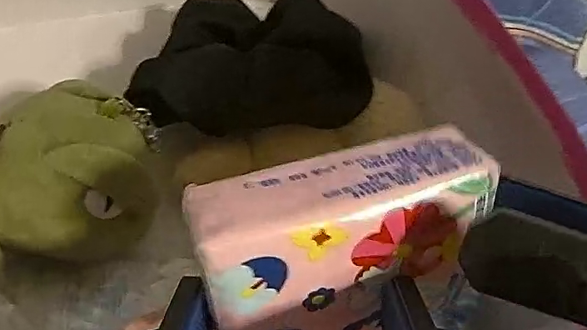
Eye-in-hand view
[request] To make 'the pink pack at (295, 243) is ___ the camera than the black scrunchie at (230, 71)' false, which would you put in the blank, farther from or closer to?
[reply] farther from
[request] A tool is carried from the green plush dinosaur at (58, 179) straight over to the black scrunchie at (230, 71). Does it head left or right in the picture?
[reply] right
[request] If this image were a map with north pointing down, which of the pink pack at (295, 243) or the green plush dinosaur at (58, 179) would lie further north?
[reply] the pink pack
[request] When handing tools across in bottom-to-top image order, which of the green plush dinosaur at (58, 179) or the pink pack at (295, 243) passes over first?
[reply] the pink pack
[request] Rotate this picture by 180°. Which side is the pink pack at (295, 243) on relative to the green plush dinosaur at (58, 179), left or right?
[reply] left
